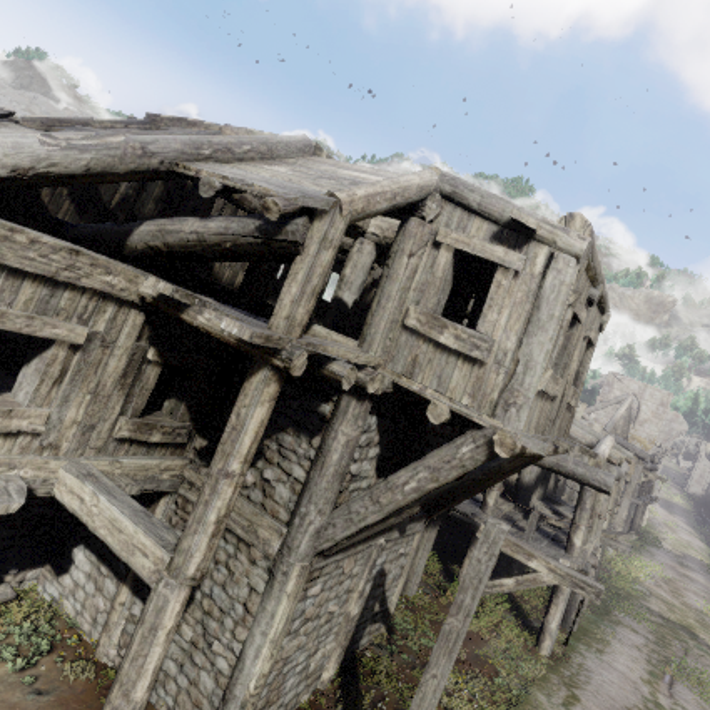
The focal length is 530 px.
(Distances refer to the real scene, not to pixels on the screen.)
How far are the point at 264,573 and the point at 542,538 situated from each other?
10.1 meters

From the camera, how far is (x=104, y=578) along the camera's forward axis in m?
9.49

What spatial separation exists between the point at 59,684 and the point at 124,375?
16.8 feet

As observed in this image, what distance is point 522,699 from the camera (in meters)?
11.9

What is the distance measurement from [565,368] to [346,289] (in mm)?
4572

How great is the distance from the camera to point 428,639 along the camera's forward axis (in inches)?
504

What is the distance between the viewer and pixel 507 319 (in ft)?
23.6

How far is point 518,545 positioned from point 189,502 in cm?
518

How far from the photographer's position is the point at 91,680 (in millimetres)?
8706

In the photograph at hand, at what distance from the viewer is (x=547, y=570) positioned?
687 centimetres

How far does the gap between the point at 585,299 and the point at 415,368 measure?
3.11 m

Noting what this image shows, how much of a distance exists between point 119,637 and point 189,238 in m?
6.89

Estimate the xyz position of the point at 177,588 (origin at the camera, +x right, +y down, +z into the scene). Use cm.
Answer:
(-195, 255, 601)

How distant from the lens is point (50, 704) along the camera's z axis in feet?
26.8

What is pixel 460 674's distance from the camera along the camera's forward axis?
12.1 meters

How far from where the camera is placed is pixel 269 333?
18.5ft

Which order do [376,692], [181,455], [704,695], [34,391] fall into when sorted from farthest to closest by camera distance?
[704,695] > [376,692] > [181,455] > [34,391]

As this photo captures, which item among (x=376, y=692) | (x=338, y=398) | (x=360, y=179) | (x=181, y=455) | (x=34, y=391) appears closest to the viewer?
(x=34, y=391)

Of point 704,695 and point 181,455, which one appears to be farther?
point 704,695

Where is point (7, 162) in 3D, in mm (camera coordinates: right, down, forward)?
(-3445, -1916, 5146)

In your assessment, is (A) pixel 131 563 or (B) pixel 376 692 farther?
(B) pixel 376 692

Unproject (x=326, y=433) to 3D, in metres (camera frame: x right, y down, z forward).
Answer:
(-0.42, 1.13, 7.97)

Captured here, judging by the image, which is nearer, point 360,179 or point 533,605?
point 360,179
